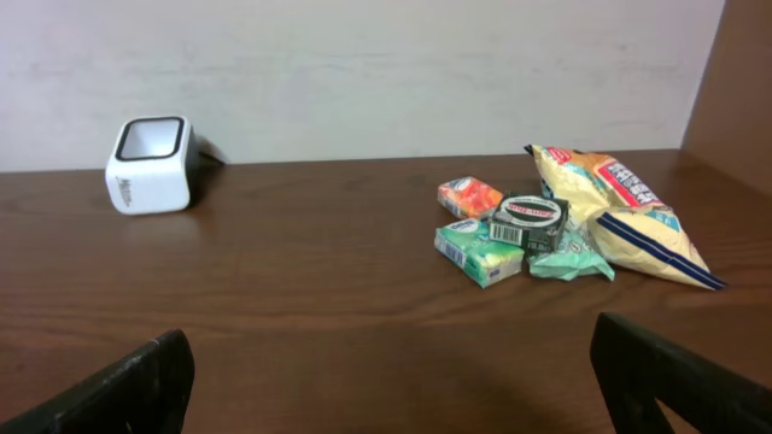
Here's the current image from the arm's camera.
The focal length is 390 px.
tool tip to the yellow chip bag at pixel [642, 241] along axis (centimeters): 23.2
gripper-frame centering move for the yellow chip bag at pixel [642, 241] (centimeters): right by 22.8 / down by 9.2
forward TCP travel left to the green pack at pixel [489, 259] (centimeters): 23.7
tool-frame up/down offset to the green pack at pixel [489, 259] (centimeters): down by 11.4
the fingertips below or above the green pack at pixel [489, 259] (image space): below
